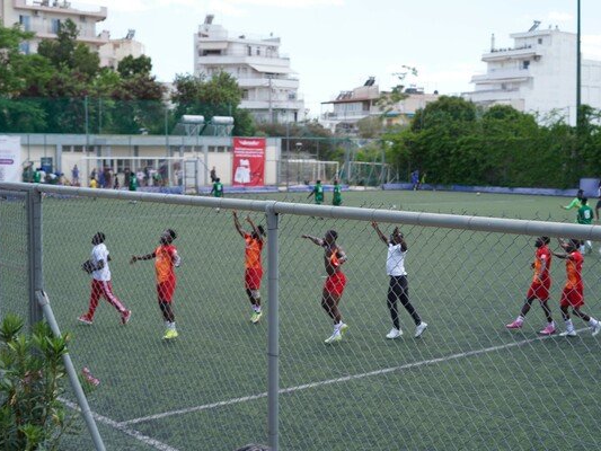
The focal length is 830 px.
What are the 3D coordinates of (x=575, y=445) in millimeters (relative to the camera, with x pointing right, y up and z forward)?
(2415, -1935, 7304)

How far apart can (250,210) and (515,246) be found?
16.1 m

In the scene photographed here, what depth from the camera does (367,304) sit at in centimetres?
1309

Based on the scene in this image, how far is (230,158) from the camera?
55237 millimetres

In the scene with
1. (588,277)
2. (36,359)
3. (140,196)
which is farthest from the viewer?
(588,277)

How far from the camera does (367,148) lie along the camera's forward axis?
227 ft

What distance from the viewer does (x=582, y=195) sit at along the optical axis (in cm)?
2250

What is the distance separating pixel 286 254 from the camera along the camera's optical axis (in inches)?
660

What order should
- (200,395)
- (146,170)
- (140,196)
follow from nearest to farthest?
(140,196) → (200,395) → (146,170)

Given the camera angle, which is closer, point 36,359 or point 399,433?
point 36,359

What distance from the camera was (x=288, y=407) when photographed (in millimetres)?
8314

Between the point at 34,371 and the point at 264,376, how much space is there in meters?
4.64

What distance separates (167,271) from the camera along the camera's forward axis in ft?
32.1

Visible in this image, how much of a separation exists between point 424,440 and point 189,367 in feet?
10.7

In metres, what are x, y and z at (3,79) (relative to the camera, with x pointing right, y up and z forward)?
(-19.04, 9.38, 53.79)

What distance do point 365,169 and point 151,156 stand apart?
54.9ft

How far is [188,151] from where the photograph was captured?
5261 centimetres

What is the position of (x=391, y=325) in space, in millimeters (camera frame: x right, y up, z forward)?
(1272, -1390, 11613)

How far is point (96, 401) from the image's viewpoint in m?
8.40

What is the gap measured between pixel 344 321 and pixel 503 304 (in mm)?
3023

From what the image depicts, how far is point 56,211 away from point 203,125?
1303 inches

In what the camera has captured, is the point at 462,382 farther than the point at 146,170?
No

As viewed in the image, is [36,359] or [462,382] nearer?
[36,359]
